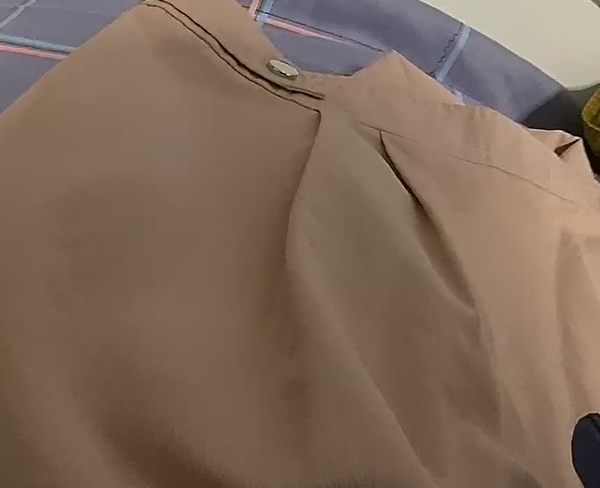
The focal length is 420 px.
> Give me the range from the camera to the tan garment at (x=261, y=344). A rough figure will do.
Approximately 98 mm
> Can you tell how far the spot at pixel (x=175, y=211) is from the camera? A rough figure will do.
Approximately 114 mm
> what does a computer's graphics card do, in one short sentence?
it processes and renders images so they can be shown on a screen.
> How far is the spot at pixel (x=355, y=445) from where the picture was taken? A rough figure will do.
Approximately 84 mm
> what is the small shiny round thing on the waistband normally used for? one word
fastening
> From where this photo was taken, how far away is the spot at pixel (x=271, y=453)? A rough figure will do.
Approximately 82 mm
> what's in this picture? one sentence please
a brown pleated garment with a shiny button on its waistband is spread out over a bluish checked cloth.
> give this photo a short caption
brown garment on checked cloth
